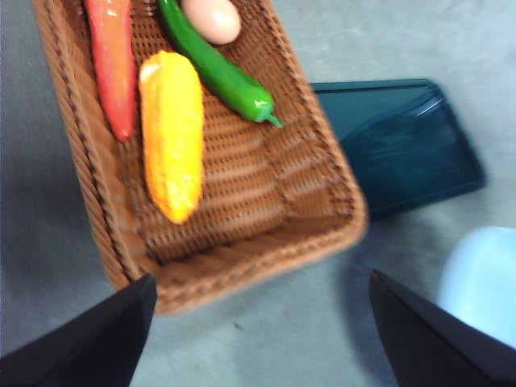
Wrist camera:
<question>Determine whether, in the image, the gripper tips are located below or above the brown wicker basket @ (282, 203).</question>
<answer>Below</answer>
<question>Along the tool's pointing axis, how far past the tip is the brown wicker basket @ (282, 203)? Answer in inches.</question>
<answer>About 8.0 in</answer>
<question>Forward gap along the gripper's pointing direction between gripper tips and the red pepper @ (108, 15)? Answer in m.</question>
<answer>About 0.206 m</answer>
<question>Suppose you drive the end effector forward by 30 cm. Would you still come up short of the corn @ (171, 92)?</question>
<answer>No</answer>
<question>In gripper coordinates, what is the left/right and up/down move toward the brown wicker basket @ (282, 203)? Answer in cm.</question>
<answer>1.6 cm to the right; 5.4 cm down</answer>
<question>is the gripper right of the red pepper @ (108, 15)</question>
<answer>Yes</answer>
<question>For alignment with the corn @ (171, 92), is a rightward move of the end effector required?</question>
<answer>No</answer>
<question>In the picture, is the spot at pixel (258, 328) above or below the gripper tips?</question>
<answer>Below</answer>
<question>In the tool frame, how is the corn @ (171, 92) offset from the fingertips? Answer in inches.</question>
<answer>2.7 in to the left; 1.8 in up; 6.9 in forward</answer>
